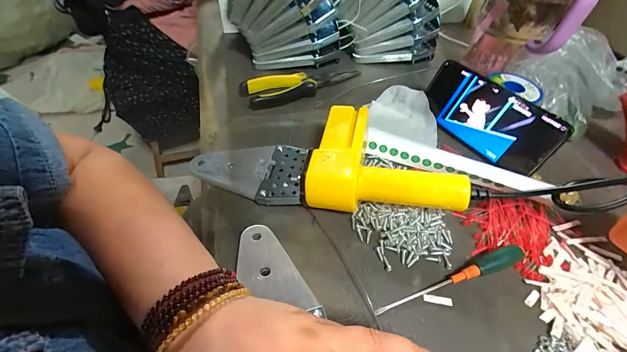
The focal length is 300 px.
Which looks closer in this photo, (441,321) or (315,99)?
(441,321)

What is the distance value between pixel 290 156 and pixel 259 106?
11.9 centimetres

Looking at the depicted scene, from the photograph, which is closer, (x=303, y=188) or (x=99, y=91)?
(x=303, y=188)

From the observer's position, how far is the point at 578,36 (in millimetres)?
395

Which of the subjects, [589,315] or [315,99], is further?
[315,99]

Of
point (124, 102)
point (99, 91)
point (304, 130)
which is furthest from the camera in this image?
point (99, 91)

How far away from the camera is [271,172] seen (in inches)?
12.20

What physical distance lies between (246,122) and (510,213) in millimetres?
320

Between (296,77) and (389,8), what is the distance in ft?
0.607

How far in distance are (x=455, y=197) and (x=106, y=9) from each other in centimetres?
93.5

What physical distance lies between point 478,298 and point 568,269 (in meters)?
0.098

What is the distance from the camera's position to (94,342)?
0.170m

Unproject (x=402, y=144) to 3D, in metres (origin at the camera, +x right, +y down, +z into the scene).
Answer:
(0.103, -0.037, 0.349)

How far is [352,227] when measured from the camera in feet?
0.977

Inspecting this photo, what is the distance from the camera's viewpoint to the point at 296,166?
30.7 centimetres

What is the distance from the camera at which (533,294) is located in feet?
0.870

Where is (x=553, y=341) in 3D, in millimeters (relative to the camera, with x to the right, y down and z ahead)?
(192, 133, 240)

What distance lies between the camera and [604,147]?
0.396 m

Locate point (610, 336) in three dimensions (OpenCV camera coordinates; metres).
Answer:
(0.239, 0.130, 0.241)

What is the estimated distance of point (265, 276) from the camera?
24.5 centimetres

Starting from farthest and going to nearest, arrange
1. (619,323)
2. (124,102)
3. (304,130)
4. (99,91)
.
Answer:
(99,91)
(124,102)
(304,130)
(619,323)

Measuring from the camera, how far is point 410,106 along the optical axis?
423 millimetres

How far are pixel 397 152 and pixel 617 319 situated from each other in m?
0.235
